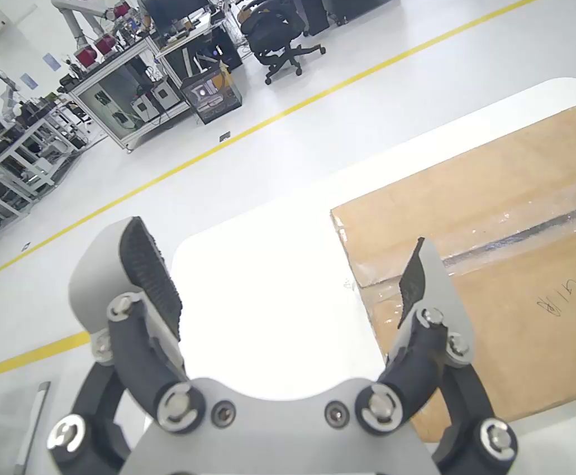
Farther one, the white bench @ <271, 293> or the point at <557, 69>? Return JSON.
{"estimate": "point at <557, 69>"}
Which is the closer of the two, the point at <327, 136> or the aluminium-framed cabinet @ <120, 92>? Return JSON.
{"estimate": "point at <327, 136>"}
How far apart, point to point, are the aluminium-framed cabinet @ <120, 92> and the white bench @ <271, 293>? (in feet) Return JSON.
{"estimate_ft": 12.0}
